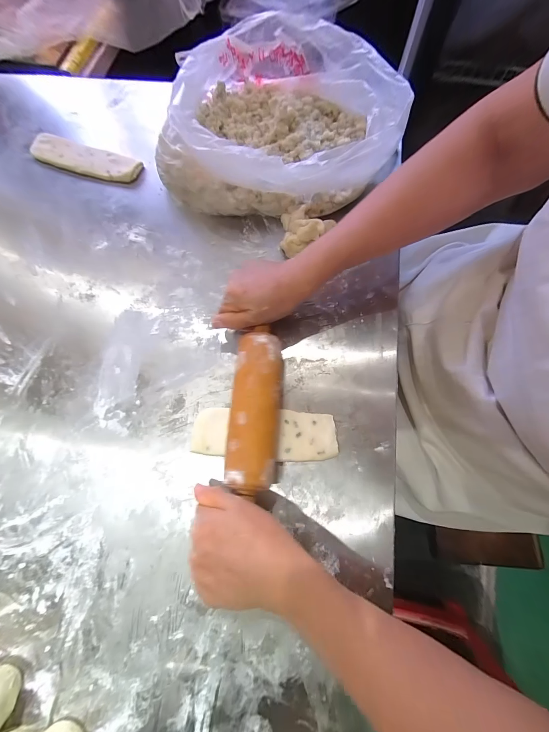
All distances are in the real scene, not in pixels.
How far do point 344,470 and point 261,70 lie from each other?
2.091 feet

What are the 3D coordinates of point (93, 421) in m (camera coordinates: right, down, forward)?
(-0.229, 0.070, 0.362)

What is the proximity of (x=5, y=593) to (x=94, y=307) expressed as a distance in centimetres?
34.9

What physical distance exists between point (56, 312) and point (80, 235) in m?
0.134

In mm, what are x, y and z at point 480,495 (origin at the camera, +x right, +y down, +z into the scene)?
(266, 167, 369)

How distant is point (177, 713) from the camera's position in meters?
0.277

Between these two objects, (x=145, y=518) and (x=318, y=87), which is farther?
(x=318, y=87)

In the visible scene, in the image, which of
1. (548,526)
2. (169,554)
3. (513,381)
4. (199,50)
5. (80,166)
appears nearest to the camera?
(513,381)

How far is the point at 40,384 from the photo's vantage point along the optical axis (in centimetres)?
37.9

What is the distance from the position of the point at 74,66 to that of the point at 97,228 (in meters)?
0.477

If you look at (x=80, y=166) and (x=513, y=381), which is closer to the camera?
(x=513, y=381)

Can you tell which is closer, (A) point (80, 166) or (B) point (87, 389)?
(B) point (87, 389)

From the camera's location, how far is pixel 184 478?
1.107 ft

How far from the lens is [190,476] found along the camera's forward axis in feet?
1.110

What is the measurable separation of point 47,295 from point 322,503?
47.7cm

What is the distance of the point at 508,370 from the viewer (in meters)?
0.268

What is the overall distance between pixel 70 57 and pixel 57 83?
0.125 meters

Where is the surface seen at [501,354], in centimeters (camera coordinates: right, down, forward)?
(22.5, -1.1, 28.4)

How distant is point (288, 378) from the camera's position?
37.0 cm

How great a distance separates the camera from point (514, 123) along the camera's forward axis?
0.830 ft

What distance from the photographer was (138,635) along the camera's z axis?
29.5 cm

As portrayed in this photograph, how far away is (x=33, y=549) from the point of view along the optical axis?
1.056ft

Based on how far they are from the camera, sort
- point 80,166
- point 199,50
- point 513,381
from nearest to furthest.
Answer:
point 513,381 → point 199,50 → point 80,166
